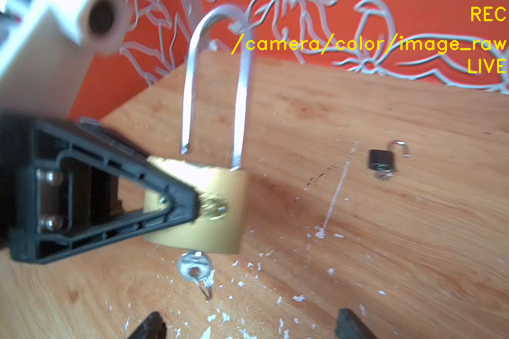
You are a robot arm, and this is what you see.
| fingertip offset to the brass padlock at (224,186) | Left 1 centimetre, up 3 centimetres, forward 5 centimetres. |
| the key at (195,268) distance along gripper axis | 5 centimetres. |
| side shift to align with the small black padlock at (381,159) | Right 18 centimetres. |
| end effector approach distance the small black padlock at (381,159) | 25 centimetres. |
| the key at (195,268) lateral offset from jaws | Left 3 centimetres. |
